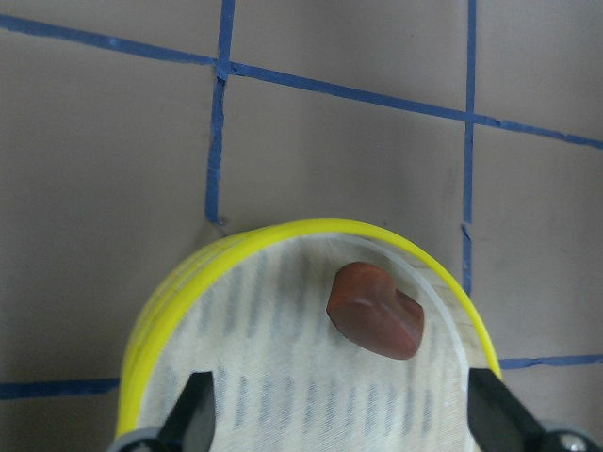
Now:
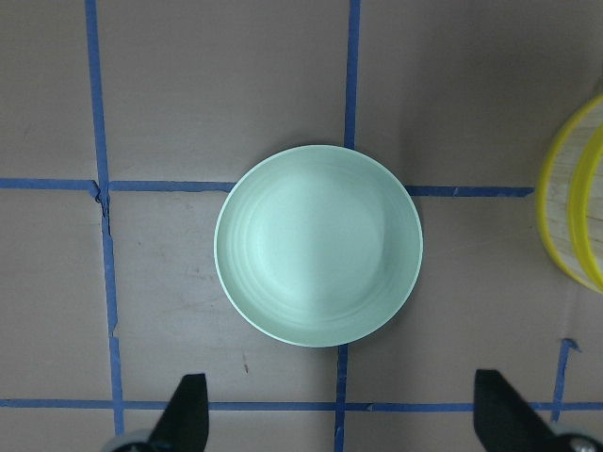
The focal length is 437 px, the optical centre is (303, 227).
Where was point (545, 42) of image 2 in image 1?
[122, 181]
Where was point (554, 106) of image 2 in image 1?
[140, 264]
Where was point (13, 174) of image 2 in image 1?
out of view
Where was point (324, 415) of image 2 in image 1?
out of view
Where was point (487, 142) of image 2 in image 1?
[37, 313]
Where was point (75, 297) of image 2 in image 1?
out of view
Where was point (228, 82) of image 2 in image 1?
out of view
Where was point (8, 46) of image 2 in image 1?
out of view
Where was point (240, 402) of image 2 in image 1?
out of view
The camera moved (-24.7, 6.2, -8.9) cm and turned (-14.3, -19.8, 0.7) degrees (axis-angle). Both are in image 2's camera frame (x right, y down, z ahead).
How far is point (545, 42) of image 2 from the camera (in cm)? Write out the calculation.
In image 1: (122, 181)
Lens distortion: small
Corrected for the turn = (122, 181) rotated by (14.3, 19.8, -0.7) degrees = (277, 74)
Disparity in x = 277 − 545 = -268 px
Pixels from centre = 277 − 303 = -26 px
Depth = (focal length × move right − pixels from centre × move ahead) ÷ disparity = (437 × (-24.7) − (-26) × (-8.9)) ÷ (-268) = (-10793.9 − 231.4) ÷ (-268) = -11025.3 ÷ (-268) = 41.1 cm
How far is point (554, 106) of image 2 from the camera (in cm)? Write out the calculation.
In image 1: (140, 264)
Lens distortion: small
Corrected for the turn = (140, 264) rotated by (14.3, 19.8, -0.7) degrees = (298, 155)
Disparity in x = 298 − 554 = -256 px
Pixels from centre = 298 − 303 = -5 px
Depth = (focal length × move right − pixels from centre × move ahead) ÷ disparity = (437 × (-24.7) − (-5) × (-8.9)) ÷ (-256) = (-10793.9 − 44.5) ÷ (-256) = -10838.4 ÷ (-256) = 42.3 cm
